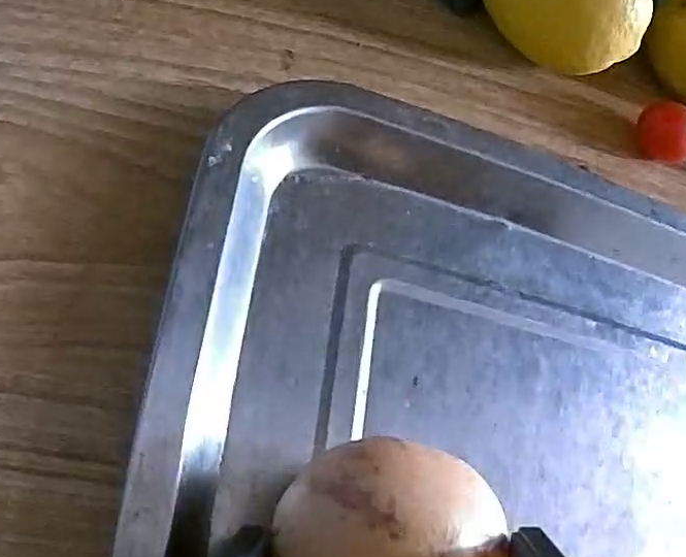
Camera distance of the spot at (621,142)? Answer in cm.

It's roughly 27.4 cm from the lens.

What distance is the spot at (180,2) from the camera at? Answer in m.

Around 0.232 m.

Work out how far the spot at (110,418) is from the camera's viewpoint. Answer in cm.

Estimated at 17.0 cm.

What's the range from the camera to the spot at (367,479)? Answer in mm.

Close to 141 mm.

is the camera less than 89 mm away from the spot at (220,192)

no

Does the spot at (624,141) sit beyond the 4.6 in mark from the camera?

yes

